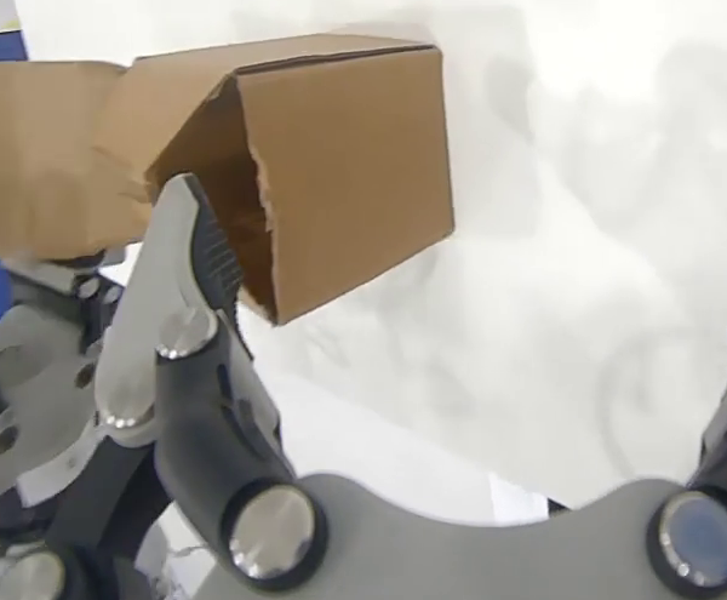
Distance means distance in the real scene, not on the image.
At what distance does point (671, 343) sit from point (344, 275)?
0.352ft

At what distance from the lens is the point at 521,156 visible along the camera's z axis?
0.190m

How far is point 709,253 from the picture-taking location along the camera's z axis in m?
0.153

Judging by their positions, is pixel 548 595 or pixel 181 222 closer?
pixel 548 595

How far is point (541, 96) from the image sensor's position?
0.174 meters

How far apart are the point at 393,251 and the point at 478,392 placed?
8.5 cm

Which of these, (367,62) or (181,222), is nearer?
(181,222)

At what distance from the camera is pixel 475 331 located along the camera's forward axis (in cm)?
24.9

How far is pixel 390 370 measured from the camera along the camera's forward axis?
0.311m

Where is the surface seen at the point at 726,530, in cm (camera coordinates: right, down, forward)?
(3.5, 2.3, 5.6)

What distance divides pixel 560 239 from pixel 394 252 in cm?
6.0

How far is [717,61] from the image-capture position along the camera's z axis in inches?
5.01

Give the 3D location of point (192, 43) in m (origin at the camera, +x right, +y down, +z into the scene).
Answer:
(-0.104, -0.152, 0.350)

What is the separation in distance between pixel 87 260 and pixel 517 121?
8.39 inches

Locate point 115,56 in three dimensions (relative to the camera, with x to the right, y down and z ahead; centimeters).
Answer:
(-19.4, -18.6, 46.1)

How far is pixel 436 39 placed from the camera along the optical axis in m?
0.197

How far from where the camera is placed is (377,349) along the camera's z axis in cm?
31.4

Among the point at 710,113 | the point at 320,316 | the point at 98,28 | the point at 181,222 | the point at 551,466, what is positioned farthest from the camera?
the point at 98,28

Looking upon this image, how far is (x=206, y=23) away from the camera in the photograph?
32.8cm

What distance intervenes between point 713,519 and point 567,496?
0.671 feet

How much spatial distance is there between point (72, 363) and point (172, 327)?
0.219 metres

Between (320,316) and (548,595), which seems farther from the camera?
(320,316)

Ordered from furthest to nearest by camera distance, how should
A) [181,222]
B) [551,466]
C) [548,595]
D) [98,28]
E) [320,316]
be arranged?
[98,28], [320,316], [551,466], [181,222], [548,595]
